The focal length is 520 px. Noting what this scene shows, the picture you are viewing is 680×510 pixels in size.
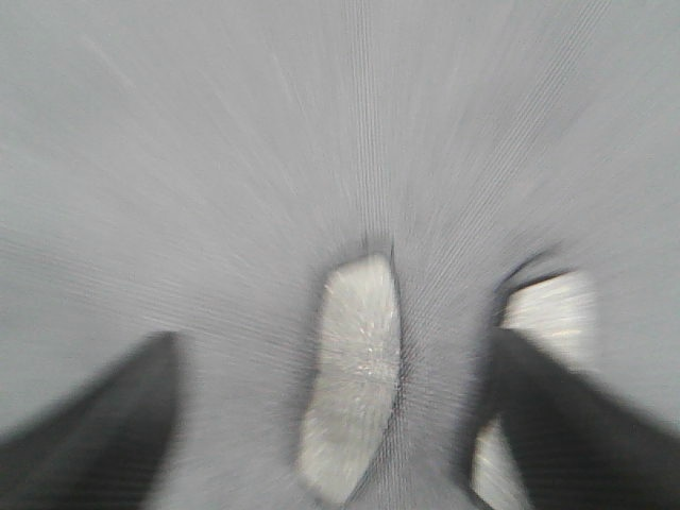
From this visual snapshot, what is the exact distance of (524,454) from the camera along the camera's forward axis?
0.325ft

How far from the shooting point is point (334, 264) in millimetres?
256

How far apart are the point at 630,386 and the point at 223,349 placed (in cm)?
19.3

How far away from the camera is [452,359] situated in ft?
0.823

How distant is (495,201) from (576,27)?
90mm

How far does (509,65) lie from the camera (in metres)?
0.251

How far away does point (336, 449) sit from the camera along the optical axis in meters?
0.254

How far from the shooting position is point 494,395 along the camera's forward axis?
0.763 ft

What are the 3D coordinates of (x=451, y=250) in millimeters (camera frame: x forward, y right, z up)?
(252, 54, -4)

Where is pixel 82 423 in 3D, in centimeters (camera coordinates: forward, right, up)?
(8.1, -3.9, -2.8)

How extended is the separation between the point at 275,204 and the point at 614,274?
0.163 m

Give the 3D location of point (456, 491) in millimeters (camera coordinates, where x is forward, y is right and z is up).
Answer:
(251, 56, -118)

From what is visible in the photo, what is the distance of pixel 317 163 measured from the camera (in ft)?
0.844

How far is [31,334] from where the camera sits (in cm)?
26.6

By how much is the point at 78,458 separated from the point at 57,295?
0.718 feet

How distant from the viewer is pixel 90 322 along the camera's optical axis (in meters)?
0.264

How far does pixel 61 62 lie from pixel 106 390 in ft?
0.762

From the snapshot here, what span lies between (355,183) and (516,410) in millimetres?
168
